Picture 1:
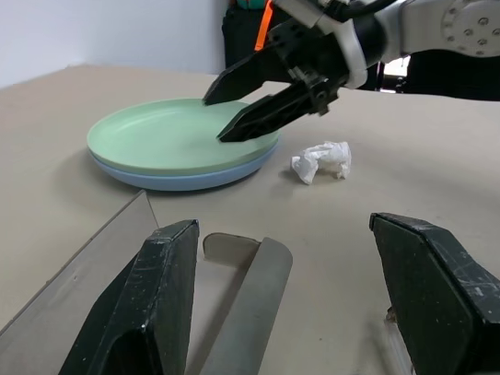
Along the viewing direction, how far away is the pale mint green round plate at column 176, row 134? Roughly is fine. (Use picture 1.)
Approximately 0.40 m.
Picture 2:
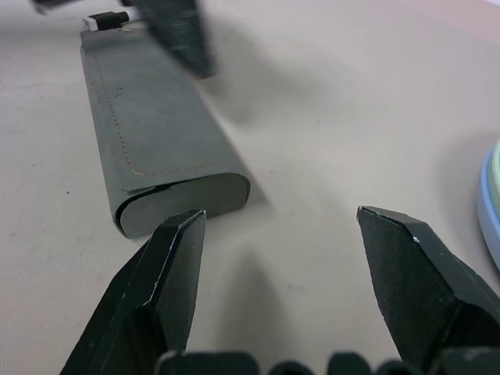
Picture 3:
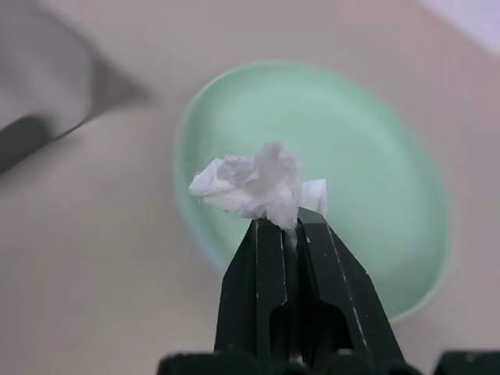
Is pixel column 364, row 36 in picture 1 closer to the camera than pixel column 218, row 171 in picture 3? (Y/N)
N.
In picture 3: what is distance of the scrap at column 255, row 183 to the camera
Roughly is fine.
Approximately 0.09 m.
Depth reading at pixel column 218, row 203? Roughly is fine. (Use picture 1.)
Approximately 0.29 m.
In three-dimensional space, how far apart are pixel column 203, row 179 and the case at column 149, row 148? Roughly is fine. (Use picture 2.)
Approximately 0.03 m.
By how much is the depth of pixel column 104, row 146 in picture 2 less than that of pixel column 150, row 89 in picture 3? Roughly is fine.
0.08 m.
